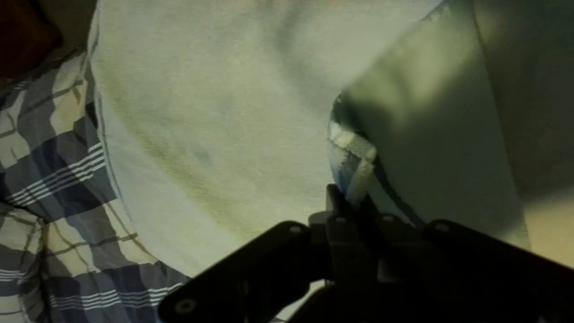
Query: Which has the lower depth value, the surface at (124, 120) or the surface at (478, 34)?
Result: The surface at (478, 34)
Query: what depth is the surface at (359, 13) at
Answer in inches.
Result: 10.3 in
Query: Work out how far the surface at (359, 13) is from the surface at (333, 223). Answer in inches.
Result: 8.0 in
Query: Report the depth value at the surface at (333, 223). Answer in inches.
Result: 4.9 in
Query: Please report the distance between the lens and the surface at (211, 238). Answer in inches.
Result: 15.0 in
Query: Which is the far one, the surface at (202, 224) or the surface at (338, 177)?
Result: The surface at (202, 224)
